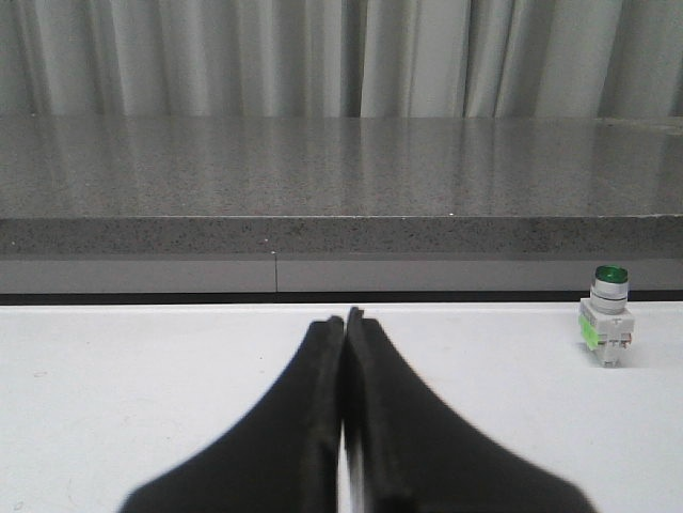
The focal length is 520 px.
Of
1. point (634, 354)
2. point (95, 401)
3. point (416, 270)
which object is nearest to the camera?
point (95, 401)

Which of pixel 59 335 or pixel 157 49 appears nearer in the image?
pixel 59 335

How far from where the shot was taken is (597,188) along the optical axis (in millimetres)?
599

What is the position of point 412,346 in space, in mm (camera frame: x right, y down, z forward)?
(63, 103, 474)

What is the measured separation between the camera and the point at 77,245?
0.519 metres

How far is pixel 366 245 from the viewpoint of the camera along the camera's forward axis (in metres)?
0.521

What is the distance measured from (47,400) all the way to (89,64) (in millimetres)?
913

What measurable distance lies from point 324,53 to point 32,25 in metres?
0.594

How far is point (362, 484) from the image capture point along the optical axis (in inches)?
3.05

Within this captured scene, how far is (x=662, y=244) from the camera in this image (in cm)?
52.0

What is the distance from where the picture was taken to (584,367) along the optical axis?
445 millimetres

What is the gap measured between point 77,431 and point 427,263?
0.340 metres

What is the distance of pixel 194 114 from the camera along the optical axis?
1.132 m

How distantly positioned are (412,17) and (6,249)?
84.1cm

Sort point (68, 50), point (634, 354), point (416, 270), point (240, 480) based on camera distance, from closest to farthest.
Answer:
1. point (240, 480)
2. point (634, 354)
3. point (416, 270)
4. point (68, 50)

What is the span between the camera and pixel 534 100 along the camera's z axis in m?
1.172

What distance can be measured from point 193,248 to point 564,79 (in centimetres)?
94.8

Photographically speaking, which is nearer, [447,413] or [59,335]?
[447,413]

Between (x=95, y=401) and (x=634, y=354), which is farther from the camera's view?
(x=634, y=354)

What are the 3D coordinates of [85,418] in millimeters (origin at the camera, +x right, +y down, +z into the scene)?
(-187, 135, 386)

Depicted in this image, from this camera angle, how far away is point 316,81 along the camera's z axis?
112.2 cm

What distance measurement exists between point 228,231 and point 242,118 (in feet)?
2.128

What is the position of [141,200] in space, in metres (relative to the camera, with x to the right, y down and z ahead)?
(-0.214, -0.034, 0.561)
